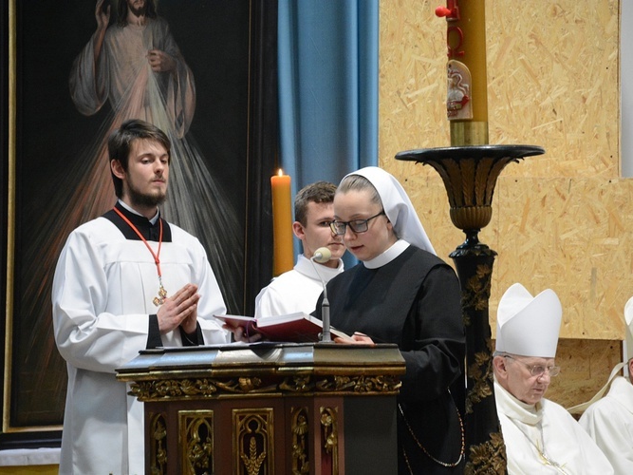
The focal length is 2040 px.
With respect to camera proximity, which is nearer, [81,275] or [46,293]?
[81,275]

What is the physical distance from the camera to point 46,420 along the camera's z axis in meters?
10.8

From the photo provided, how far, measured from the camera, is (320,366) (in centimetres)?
461

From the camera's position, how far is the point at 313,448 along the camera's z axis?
456 centimetres

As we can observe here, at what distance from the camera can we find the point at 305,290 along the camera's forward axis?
32.3ft

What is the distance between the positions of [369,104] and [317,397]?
6.92m

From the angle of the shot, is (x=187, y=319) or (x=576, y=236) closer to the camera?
(x=187, y=319)

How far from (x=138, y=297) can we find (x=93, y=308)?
257mm

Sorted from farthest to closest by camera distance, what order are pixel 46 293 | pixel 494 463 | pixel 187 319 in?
1. pixel 46 293
2. pixel 187 319
3. pixel 494 463

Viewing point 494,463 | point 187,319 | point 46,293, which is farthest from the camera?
point 46,293

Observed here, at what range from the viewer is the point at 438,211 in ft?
36.3

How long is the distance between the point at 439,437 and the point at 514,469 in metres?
3.05

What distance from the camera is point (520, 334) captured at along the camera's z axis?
9.27 metres

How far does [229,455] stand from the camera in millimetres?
4638

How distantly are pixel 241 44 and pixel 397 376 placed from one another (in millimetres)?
6870

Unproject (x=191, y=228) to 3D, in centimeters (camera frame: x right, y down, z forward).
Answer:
(-70, -5, 1147)

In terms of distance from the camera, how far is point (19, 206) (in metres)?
10.9

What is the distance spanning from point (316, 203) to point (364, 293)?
3117 millimetres

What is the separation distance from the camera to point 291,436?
466 cm

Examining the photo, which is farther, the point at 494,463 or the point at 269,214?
the point at 269,214

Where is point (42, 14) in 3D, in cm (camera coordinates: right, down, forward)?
(-149, -121, 1110)

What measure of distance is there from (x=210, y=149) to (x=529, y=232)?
1853 millimetres

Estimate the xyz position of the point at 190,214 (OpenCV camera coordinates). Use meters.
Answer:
(-0.71, -0.13, 11.50)
